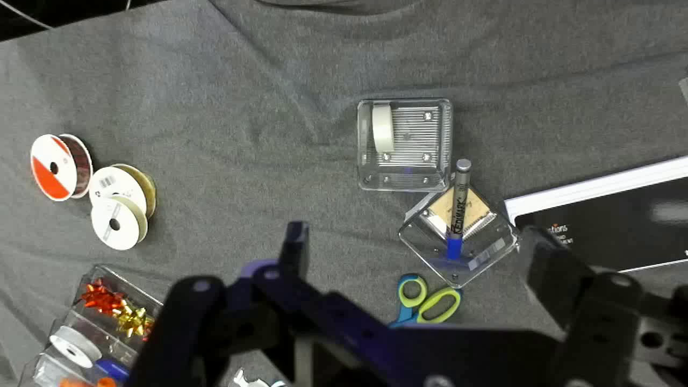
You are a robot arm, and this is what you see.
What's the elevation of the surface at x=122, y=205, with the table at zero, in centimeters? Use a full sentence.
The surface at x=122, y=205 is 3.2cm above the table.
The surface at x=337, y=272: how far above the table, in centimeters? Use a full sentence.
Measured up from the table, the surface at x=337, y=272 is at 0.0cm.
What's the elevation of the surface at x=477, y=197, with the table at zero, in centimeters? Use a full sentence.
The surface at x=477, y=197 is 1.8cm above the table.
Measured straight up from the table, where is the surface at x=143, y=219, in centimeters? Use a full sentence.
The surface at x=143, y=219 is 2.3cm above the table.
